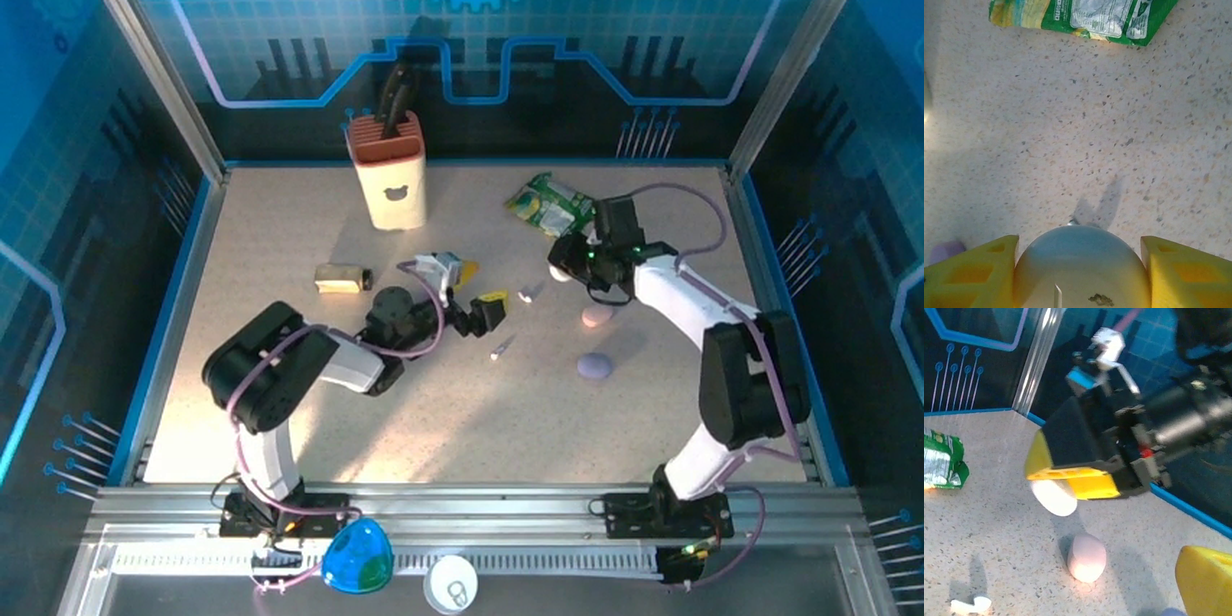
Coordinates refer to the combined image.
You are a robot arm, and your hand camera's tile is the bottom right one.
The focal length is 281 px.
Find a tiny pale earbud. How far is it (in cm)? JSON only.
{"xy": [970, 607], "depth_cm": 23.1}
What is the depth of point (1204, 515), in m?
0.592
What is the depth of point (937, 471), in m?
0.355
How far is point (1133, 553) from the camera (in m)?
0.380
